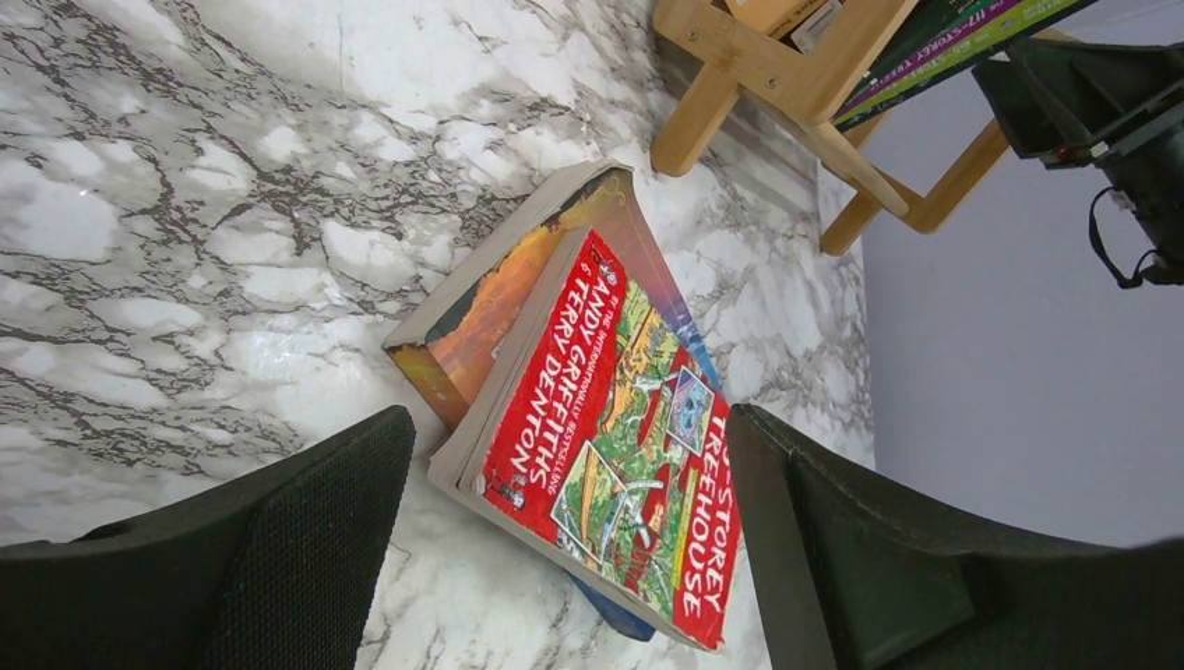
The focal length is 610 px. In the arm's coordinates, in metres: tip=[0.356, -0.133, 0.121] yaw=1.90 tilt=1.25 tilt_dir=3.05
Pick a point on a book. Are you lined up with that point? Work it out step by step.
Book: at (581, 457)
Where the gripper would land if lowered vertically: (334, 427)
Error right in the image ≈ 0.086 m
Error up in the image ≈ -0.011 m
Image right, in the arm's axes = (cos(yaw), sin(yaw)) = (cos(1.90), sin(1.90)) = (-0.323, 0.946)
Image up, in the arm's axes = (-sin(yaw), cos(yaw)) = (-0.946, -0.323)
Move = error right × image right + error up × image up = 0.086 × (-0.323, 0.946) + (-0.011) × (-0.946, -0.323) = (-0.017, 0.085) m
Goal = tip + move = (0.356, -0.133) + (-0.017, 0.085) = (0.339, -0.048) m
Distance to move = √((-0.017)² + 0.085²) = 0.087 m
Lined up (within 0.02 m)? 0.087 ≥ 0.02, so no
